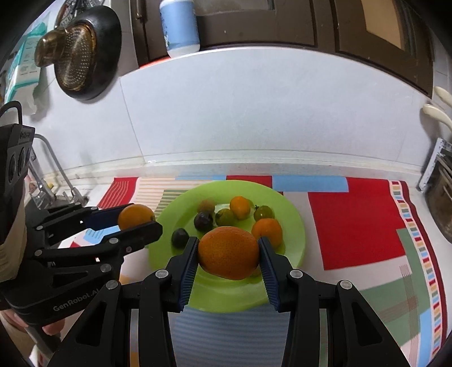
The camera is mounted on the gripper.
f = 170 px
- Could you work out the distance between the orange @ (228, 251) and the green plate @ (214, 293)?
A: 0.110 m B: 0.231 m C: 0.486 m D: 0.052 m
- A
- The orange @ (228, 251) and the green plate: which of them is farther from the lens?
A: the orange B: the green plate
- B
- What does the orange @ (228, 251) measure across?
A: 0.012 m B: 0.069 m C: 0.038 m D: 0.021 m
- C
